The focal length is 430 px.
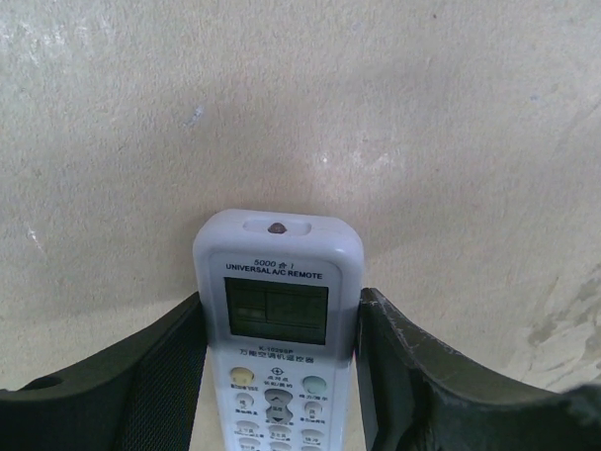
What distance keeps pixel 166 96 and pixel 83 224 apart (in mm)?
49

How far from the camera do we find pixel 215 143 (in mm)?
133

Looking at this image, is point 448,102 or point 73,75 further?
point 448,102

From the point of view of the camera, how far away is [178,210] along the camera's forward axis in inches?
5.54

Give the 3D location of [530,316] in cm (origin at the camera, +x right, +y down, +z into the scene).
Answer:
(11.1, 4.4, 20.1)

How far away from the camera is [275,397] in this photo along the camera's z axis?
15.2 centimetres

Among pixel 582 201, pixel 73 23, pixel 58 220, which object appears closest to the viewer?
pixel 73 23

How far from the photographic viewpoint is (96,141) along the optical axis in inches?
4.96

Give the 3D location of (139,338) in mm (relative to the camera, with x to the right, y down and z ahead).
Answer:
(-37, 26, 99)

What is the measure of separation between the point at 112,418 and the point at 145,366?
0.01 metres

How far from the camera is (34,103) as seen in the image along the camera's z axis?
11.8cm

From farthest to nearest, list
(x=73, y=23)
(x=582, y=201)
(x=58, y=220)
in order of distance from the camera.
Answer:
1. (x=582, y=201)
2. (x=58, y=220)
3. (x=73, y=23)

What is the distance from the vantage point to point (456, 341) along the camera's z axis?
0.649ft

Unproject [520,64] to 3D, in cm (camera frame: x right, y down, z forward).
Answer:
(7.5, -5.5, 14.1)

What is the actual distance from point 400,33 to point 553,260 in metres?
0.13

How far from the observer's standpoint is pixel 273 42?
0.12 m

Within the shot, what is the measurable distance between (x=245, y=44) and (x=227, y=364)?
0.333ft

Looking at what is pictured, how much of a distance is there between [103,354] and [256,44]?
0.297 feet

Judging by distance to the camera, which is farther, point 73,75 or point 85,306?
point 85,306

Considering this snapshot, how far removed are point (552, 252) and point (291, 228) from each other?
0.13m

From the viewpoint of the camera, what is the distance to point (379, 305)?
0.12 m

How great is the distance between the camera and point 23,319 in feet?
0.48

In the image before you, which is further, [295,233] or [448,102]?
[448,102]
